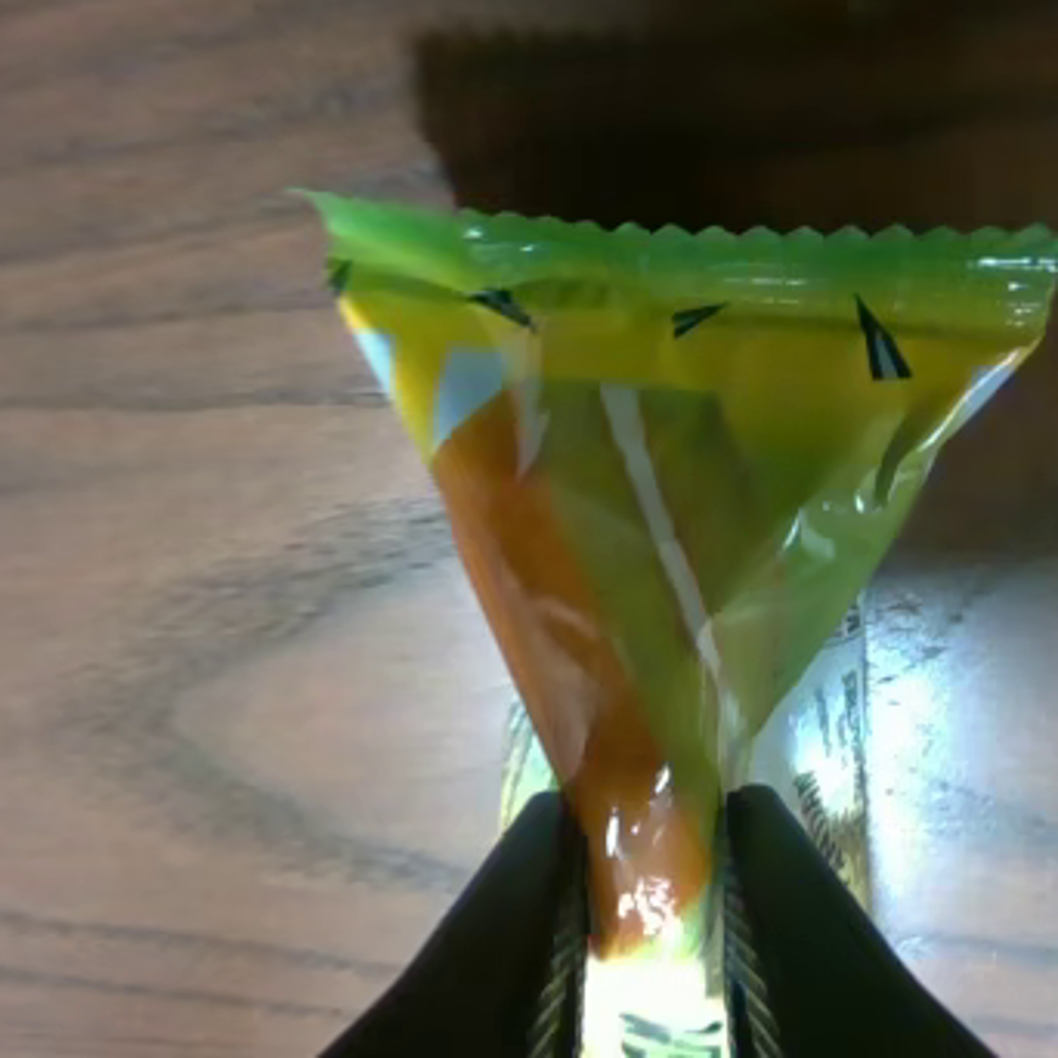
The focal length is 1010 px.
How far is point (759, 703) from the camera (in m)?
0.082
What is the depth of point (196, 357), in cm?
10.9
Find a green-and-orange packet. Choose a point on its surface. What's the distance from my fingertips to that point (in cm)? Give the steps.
Where the fingertips would meet: at (638, 864), depth ≈ 9.5 cm
Green-and-orange packet: at (682, 394), depth ≈ 7.8 cm
Forward = object depth − fingertip depth = 7.8 − 9.5 = -1.7 cm
Right of the fingertips ≈ 0.3 cm
Down from the fingertips ≈ -4.3 cm
Straight-line distance = √(forward² + right² + down²) = √((-1.7)² + 0.3² + (-4.3)²) = 4.6 cm
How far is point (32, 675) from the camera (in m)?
0.136
